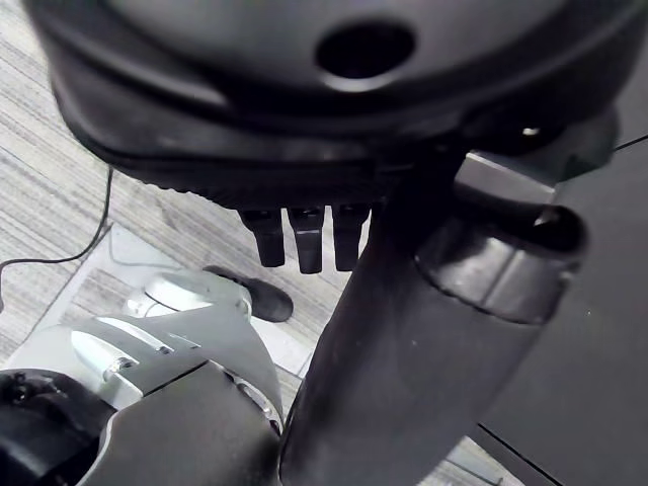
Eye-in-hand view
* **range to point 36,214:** 53.8 centimeters.
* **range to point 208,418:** 11.9 centimeters.
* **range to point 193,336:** 17.6 centimeters.
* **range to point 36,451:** 8.0 centimeters.
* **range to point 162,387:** 11.8 centimeters.
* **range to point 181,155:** 6.6 centimeters.
